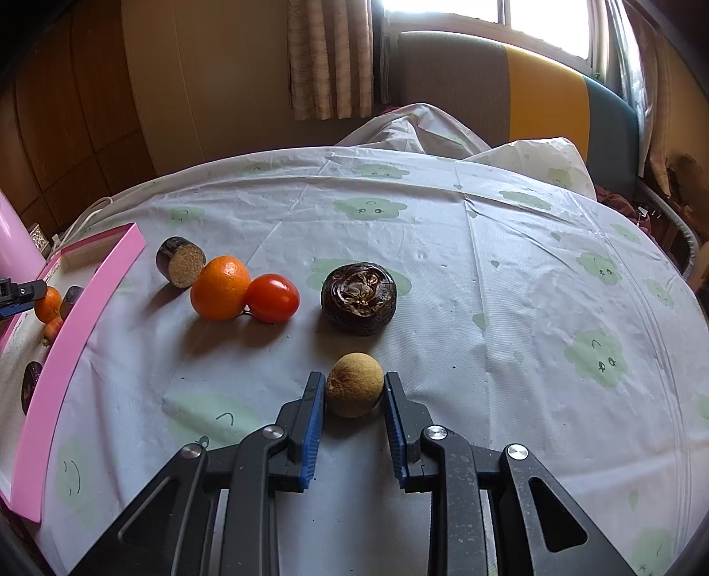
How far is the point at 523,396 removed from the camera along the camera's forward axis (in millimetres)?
114

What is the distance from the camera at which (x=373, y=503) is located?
88 mm

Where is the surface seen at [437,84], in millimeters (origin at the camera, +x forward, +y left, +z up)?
(631, -276, 735)

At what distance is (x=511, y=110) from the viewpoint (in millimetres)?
629

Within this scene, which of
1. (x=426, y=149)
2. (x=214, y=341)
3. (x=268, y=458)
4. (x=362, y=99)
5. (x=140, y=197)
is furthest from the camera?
(x=362, y=99)

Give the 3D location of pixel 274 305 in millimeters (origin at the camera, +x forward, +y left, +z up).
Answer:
(143, 42, 2)

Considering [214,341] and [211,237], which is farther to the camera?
[211,237]

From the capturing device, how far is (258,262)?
19.3 centimetres

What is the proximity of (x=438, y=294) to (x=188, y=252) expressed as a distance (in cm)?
17.5

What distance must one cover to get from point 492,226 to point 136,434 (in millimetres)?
307

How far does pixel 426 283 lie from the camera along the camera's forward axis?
171mm

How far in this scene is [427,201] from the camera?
244mm

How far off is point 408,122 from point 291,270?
1.910 ft

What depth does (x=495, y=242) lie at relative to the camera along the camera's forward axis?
20.0cm

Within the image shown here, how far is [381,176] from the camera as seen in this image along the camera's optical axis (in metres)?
0.286

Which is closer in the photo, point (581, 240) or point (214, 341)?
point (214, 341)

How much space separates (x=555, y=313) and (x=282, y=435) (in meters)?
0.178
